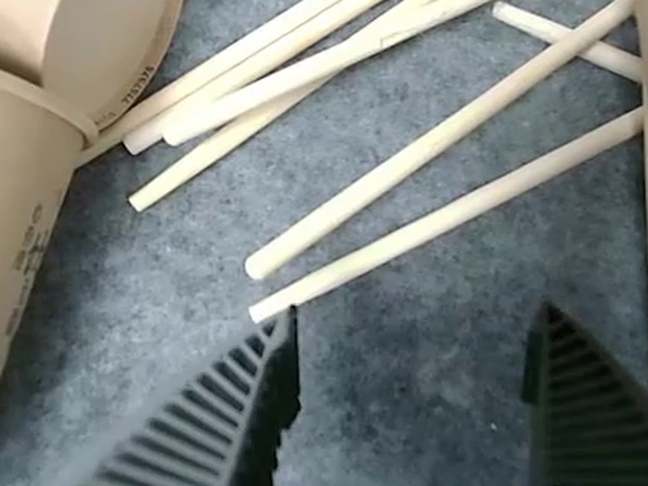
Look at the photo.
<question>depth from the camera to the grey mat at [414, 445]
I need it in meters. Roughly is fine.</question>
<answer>0.15m.</answer>
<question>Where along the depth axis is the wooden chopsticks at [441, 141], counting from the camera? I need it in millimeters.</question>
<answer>161mm.</answer>
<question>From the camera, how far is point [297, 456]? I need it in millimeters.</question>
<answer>149mm.</answer>
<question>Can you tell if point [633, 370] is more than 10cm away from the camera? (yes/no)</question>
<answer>Yes.</answer>
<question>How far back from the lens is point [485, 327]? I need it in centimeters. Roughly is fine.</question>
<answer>15cm.</answer>
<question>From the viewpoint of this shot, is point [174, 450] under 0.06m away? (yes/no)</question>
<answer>No.</answer>
